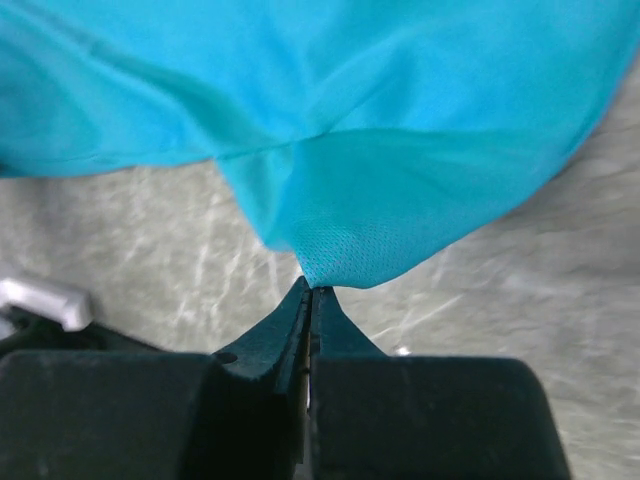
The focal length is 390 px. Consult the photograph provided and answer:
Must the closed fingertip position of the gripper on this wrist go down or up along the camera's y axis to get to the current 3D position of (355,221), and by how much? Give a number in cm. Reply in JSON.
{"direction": "up", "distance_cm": 2.5}

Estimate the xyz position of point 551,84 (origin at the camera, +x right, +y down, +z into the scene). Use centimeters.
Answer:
(8.6, -5.9, 15.0)

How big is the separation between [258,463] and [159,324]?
34.4 centimetres

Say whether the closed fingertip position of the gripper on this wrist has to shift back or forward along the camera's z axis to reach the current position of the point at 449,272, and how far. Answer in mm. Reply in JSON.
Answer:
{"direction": "forward", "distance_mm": 58}

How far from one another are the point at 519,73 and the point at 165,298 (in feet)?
1.032

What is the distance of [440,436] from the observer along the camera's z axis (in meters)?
0.030

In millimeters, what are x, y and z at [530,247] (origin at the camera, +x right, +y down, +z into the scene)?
(95, 4, 183)

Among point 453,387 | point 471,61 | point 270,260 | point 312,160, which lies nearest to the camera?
point 453,387

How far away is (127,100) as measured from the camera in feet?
0.910

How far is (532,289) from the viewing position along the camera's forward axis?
18.9 centimetres

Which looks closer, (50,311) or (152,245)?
(152,245)

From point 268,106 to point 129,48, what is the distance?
0.129 meters

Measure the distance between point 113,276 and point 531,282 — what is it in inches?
14.20

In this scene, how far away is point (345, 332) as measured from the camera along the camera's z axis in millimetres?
92

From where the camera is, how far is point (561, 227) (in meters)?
0.174

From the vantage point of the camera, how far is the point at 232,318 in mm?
308

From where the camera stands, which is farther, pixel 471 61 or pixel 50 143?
pixel 50 143

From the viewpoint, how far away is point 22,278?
0.466 meters

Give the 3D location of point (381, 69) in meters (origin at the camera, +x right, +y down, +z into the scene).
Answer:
(0.024, -0.077, 0.179)

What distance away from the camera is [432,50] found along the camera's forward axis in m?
0.167

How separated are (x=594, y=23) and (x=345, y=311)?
7.32 inches

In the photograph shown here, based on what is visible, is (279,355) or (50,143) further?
(50,143)

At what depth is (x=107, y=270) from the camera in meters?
0.381

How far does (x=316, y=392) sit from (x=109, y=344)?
0.464m

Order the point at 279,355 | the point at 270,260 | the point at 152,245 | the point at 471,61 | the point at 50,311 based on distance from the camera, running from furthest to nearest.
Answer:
1. the point at 50,311
2. the point at 152,245
3. the point at 270,260
4. the point at 471,61
5. the point at 279,355

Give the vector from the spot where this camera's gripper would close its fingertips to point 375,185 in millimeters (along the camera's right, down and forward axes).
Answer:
(25, -40, 15)

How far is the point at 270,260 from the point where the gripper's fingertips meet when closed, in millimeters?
123
